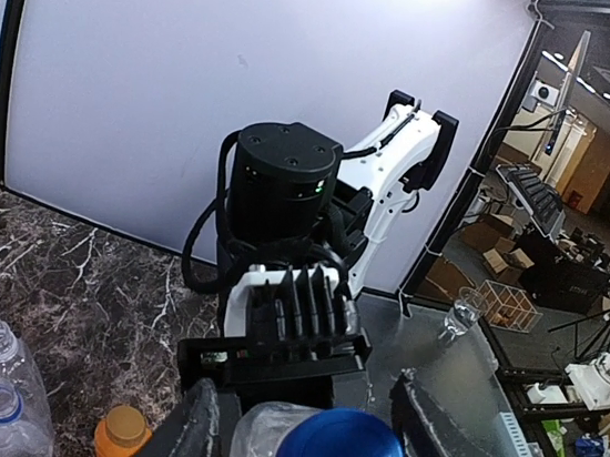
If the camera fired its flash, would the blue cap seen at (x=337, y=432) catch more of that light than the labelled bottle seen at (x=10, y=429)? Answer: Yes.
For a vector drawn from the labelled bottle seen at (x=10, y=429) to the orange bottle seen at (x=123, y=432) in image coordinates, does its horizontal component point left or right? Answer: Right.
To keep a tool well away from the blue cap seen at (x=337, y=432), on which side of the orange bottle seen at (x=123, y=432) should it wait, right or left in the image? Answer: Left.
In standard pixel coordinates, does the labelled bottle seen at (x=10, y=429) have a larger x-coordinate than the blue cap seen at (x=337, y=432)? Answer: No.
